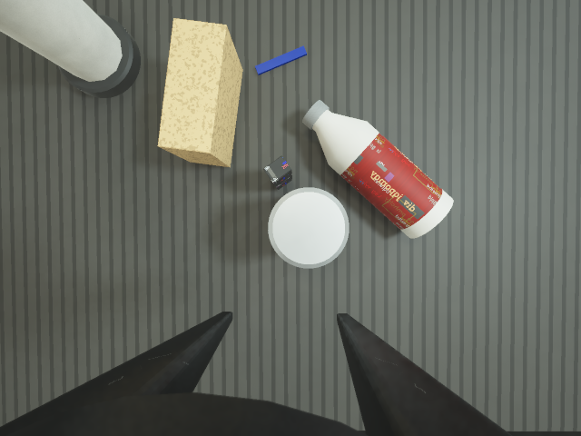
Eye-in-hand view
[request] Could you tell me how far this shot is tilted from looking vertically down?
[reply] approx. 1°
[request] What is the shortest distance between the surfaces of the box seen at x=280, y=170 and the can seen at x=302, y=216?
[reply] approx. 1.7 cm
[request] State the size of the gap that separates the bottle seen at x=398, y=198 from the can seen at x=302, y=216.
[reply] approx. 3.3 cm
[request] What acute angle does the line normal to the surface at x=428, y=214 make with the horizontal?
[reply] approx. 76°
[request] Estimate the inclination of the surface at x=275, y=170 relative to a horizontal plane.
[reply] approx. 0°
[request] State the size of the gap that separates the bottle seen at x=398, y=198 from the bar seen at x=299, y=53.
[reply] approx. 7.0 cm
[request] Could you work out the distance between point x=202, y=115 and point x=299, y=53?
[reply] approx. 15.8 cm
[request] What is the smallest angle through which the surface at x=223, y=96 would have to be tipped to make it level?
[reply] approx. 90°
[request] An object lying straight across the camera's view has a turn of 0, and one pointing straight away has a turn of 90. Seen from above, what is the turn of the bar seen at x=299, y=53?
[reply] approx. 22°
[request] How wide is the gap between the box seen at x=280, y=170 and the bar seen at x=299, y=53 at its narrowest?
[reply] approx. 11.6 cm
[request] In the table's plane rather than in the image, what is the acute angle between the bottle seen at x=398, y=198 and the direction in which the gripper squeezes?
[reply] approx. 42°
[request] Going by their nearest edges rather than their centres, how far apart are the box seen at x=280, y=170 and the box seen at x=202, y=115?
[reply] approx. 5.0 cm
